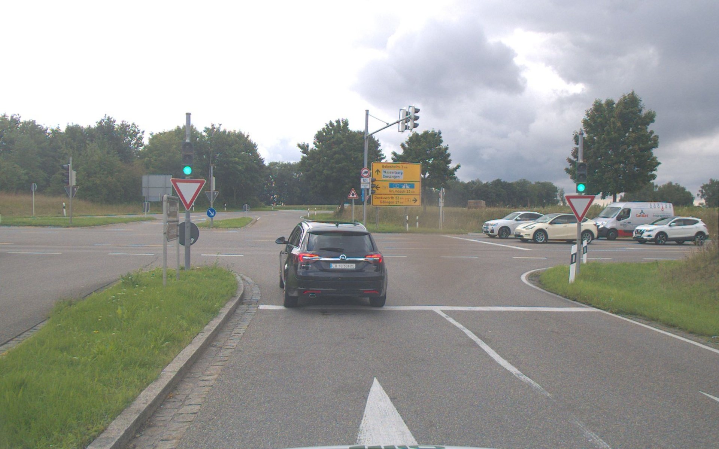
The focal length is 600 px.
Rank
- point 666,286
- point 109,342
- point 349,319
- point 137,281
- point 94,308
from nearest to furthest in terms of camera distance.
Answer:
point 109,342
point 94,308
point 349,319
point 137,281
point 666,286

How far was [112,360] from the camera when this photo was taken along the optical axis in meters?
5.75

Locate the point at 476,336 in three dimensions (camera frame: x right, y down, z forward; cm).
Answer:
(152, 151, 826)

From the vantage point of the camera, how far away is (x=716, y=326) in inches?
345

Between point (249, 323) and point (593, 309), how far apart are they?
6344 millimetres

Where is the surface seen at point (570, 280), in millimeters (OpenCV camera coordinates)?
(5142, 1432, 15165)

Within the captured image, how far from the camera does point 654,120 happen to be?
51014 millimetres

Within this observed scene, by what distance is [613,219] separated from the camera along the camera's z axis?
39.0 meters

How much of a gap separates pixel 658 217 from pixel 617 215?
8.91ft

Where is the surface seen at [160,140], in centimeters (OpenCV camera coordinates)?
(-2528, -952, 7470)

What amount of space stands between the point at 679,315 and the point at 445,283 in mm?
6085

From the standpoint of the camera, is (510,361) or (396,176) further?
(396,176)

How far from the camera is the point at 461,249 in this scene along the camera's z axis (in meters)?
26.9

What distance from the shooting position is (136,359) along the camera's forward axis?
5805mm

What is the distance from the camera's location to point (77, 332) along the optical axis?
6.92 meters

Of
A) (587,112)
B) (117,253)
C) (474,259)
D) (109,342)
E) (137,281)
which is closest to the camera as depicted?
(109,342)

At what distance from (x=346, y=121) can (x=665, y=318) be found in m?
63.0

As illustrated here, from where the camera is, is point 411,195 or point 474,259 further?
point 411,195

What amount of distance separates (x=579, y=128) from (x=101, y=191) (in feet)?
155

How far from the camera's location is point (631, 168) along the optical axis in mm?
49416

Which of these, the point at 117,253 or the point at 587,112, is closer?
the point at 117,253

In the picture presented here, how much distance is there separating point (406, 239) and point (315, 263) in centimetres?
2335

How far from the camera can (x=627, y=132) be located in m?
50.8
